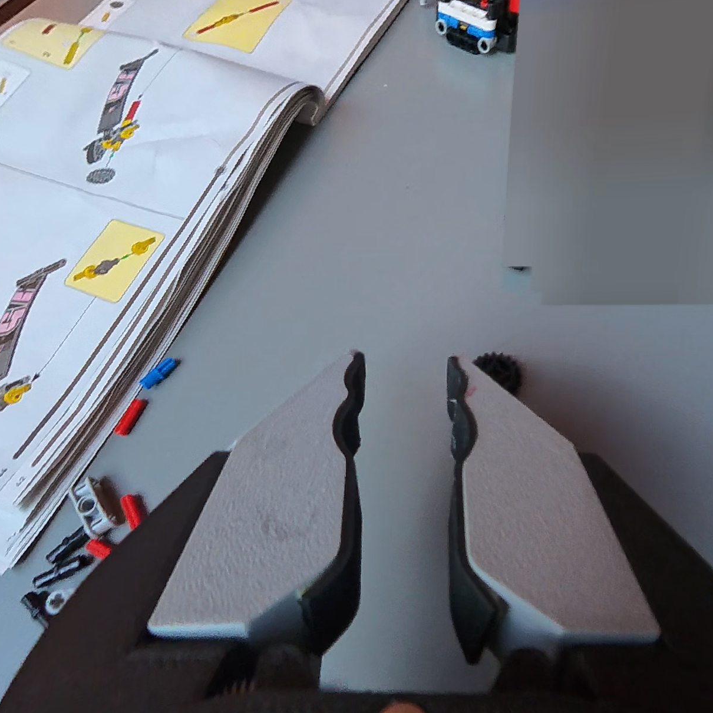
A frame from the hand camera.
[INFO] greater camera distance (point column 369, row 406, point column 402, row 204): point column 402, row 204
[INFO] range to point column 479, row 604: 0.065 m
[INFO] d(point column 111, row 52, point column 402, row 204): 0.199 m
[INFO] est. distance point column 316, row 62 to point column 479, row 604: 0.320 m
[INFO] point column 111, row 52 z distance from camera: 0.310 m
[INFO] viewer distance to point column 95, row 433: 0.200 m
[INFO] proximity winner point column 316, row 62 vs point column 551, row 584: point column 551, row 584
